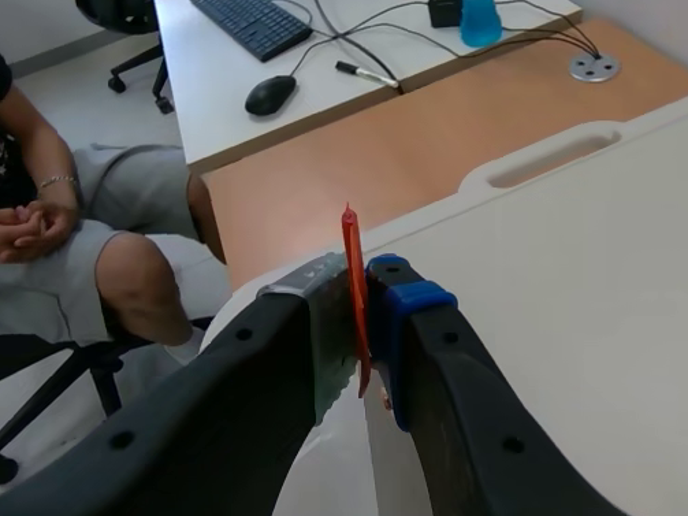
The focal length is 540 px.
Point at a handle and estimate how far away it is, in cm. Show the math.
Pixel: (581, 140)
Edge pixels: (459, 191), (623, 123)
Apparent size = sqrt((623 - 459)^2 + (191 - 123)^2) = 178 px
True size ≈ 13.0 cm
Depth = focal length * true size / apparent size = 540 * 13.0 / 178 = 39.4 cm
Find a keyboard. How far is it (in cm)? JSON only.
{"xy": [257, 23], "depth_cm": 100.1}
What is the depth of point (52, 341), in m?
0.917
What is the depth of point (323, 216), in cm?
68.3
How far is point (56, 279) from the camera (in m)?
0.863
